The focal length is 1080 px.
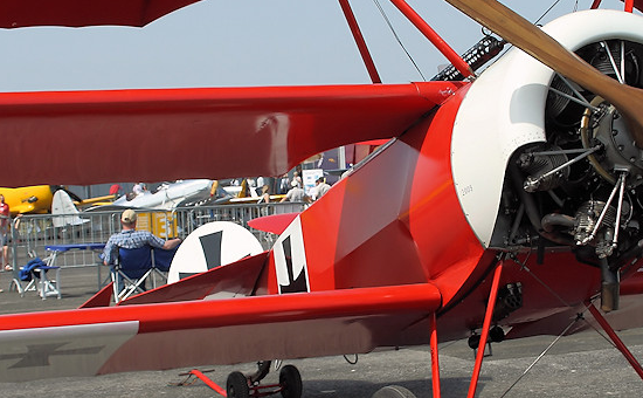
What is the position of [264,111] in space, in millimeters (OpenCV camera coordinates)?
(-245, -378, 4679)

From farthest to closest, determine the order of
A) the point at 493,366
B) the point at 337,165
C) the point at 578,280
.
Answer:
the point at 337,165
the point at 493,366
the point at 578,280

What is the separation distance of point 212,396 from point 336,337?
376cm

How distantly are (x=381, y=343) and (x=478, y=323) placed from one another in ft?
1.82

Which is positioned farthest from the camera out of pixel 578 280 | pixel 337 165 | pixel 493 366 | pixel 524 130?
pixel 337 165

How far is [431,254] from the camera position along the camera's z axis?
4.69 meters

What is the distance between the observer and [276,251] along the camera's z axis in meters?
6.71

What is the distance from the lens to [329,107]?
15.3ft

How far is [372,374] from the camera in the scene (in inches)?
359

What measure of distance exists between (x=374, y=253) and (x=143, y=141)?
4.04 feet

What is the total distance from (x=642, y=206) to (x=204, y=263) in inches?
196

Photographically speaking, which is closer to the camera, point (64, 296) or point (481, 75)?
point (481, 75)

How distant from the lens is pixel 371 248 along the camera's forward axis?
5.27m

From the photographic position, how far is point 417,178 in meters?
4.76

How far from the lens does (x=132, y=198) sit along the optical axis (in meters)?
37.4

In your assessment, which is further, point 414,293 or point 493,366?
point 493,366

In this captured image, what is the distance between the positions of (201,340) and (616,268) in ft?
5.74

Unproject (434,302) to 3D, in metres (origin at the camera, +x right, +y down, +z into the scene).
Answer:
(0.49, 0.45, 4.66)

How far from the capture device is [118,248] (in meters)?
13.1

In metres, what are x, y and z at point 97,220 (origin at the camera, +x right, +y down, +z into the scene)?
(-5.29, 0.51, 25.67)

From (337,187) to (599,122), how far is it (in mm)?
2068

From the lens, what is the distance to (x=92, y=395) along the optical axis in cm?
874

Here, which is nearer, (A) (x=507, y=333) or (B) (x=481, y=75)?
(B) (x=481, y=75)
